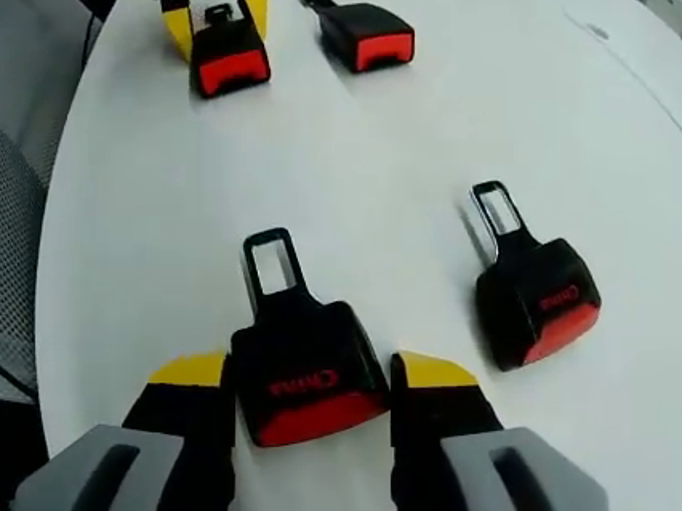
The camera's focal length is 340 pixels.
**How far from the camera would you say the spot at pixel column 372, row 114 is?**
19.6 cm, roughly.

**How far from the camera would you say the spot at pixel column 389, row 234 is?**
16.2 cm, roughly.

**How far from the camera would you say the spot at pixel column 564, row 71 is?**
23.1 cm, roughly.

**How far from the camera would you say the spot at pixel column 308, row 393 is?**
10.6 cm, roughly.

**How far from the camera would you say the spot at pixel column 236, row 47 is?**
18.3 cm, roughly.

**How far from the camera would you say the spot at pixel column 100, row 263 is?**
15.2 cm, roughly.

